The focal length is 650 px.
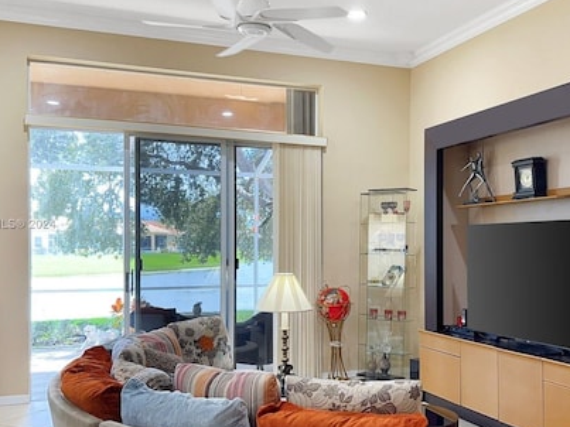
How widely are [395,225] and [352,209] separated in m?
0.51

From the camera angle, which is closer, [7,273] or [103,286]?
[7,273]

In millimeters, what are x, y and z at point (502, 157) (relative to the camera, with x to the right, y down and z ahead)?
(1783, -458, 5193)

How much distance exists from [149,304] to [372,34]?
323 centimetres

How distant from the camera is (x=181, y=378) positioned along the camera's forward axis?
2613 mm

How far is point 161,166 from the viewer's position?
600cm

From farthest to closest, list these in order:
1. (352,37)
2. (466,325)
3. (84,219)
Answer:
(84,219)
(352,37)
(466,325)

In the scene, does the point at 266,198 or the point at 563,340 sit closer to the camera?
the point at 563,340

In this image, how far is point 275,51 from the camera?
249 inches

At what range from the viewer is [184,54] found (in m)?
6.04

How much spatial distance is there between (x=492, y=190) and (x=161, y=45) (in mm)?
3208

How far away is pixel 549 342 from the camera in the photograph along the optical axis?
412 cm

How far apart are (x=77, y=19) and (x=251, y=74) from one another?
1594 millimetres

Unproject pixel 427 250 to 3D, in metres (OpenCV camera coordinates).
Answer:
(1.23, 0.32, 5.50)

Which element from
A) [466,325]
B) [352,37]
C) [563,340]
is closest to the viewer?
[563,340]

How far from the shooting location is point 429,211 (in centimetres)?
551

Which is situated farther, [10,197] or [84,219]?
[84,219]

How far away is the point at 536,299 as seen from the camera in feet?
14.0

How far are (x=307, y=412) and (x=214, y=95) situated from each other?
177 inches

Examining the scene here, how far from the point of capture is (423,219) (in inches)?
245

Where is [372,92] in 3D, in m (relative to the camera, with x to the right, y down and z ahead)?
(0.91, -1.25, 6.66)

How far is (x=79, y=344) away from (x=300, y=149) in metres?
3.46

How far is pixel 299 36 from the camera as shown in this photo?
429 centimetres
